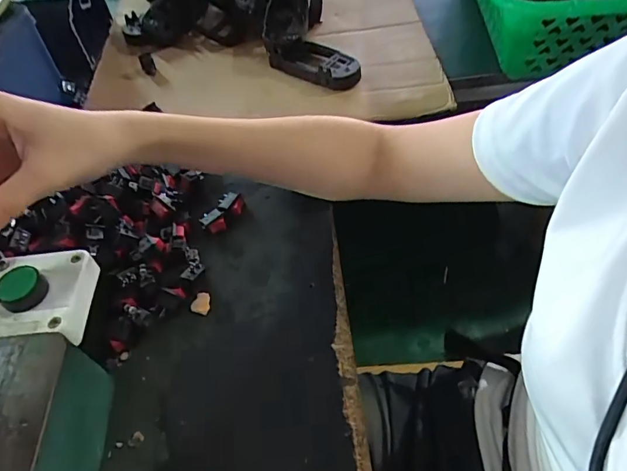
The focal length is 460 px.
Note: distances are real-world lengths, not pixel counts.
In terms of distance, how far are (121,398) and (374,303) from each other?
2.493 ft

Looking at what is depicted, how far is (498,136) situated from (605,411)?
16.4cm

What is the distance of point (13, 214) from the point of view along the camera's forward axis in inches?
10.11

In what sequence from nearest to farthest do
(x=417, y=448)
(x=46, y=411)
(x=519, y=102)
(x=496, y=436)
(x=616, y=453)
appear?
(x=616, y=453) < (x=46, y=411) < (x=519, y=102) < (x=496, y=436) < (x=417, y=448)

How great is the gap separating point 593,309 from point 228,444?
22.1cm

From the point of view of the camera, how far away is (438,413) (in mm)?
444

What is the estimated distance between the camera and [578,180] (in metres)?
0.23

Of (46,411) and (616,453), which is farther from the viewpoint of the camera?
(46,411)

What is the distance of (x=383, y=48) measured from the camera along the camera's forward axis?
524 millimetres

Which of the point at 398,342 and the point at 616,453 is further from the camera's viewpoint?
the point at 398,342

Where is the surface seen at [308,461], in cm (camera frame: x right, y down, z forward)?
(-0.3, 13.6, 27.9)

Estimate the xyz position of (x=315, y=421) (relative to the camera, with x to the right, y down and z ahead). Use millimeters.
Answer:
(1, 118, 294)

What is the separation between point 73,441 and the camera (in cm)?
26.3

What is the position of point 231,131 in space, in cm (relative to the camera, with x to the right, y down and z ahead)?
(-6.0, -7.6, 33.9)

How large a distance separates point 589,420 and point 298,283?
0.20m

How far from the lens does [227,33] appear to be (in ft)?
1.82

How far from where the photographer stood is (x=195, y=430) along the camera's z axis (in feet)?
0.98

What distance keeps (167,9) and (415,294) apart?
0.74 meters

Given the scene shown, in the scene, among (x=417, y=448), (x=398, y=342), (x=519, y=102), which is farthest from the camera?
(x=398, y=342)

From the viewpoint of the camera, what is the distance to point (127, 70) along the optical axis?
531mm

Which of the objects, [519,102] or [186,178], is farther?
[186,178]

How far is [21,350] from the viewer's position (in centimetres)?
26.6

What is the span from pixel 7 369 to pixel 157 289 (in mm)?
109
